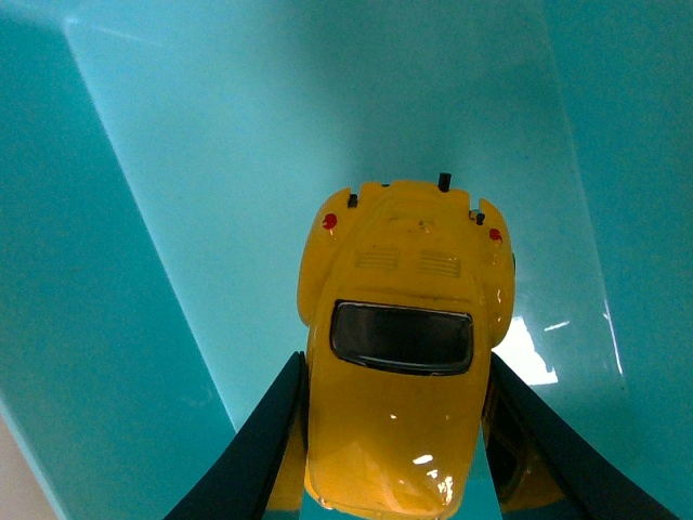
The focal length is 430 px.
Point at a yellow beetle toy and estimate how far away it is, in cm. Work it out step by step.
Location: (403, 359)
Opposite edges: (308, 346), (493, 346)
Size in pixels = 493 − 308 = 185 px
Real size ≈ 3.4 cm
Depth = focal length × real size ÷ size in pixels = 430 × 3.4 ÷ 185 = 7.9 cm
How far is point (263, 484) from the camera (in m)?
0.063
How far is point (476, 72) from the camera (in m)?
0.161
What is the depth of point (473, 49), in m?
0.160
